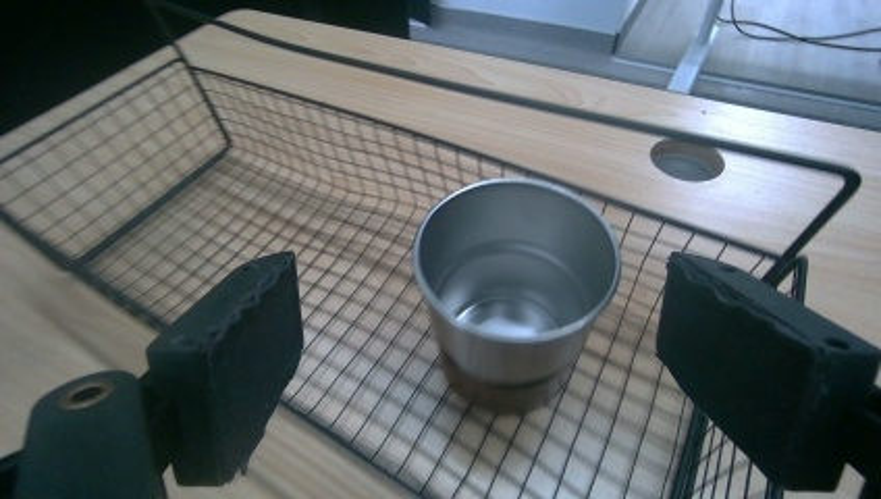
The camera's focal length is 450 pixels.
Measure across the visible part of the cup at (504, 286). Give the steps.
Real span ≈ 7.5 cm
Opposite edges: (415, 237), (587, 333)
Span in the image = √((587 - 415)² + (333 - 237)²) = 197 px
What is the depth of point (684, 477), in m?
0.19
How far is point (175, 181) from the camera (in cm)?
34.9
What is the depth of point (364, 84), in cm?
42.6
